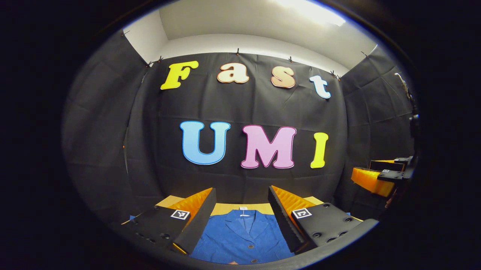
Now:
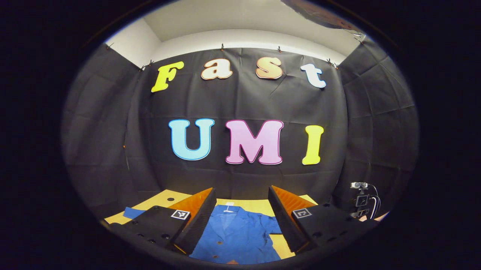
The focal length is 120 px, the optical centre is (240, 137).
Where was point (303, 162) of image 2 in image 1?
[311, 165]
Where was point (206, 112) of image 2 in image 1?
[222, 115]
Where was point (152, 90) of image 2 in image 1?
[162, 87]
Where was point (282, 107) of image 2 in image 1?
[294, 115]
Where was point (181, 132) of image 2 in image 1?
[194, 135]
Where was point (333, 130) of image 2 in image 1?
[335, 137]
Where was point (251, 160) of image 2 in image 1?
[266, 164]
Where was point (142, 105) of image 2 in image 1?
[148, 103]
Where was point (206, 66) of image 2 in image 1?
[222, 68]
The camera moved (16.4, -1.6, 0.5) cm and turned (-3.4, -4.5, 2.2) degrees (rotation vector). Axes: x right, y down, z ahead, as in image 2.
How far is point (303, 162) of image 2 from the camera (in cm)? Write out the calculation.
Match in image 1: (311, 165)
Lens distortion: too large to triangulate
Depth: about 71.3 cm
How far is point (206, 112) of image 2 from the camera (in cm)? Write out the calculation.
Match in image 1: (222, 115)
Lens distortion: too large to triangulate
Depth: about 77.6 cm
